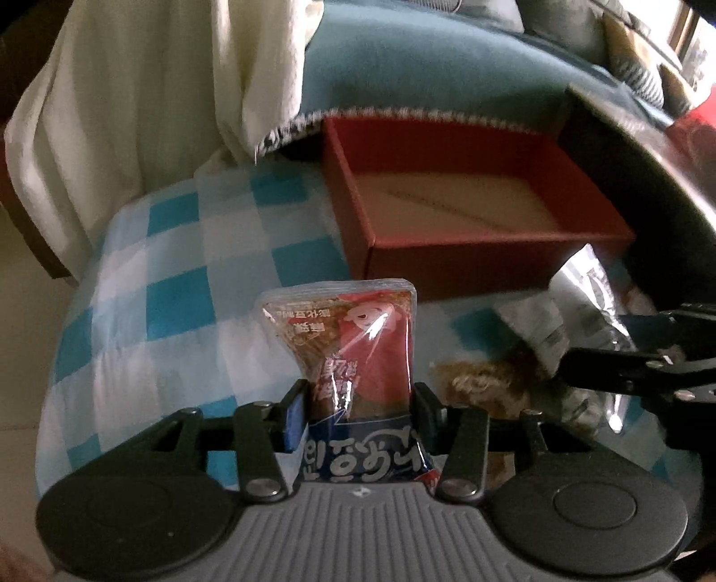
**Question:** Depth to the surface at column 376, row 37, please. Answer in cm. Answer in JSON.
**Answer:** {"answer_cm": 25}

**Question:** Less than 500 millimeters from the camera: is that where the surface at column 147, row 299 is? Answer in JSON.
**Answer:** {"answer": true}

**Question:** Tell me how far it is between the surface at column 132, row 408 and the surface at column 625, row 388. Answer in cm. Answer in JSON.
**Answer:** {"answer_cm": 27}

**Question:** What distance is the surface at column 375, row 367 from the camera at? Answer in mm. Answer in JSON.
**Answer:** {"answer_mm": 138}

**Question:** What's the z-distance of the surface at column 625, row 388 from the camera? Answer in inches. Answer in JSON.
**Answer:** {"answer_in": 4}

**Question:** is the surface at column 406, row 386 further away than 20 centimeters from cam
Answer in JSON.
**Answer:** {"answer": false}

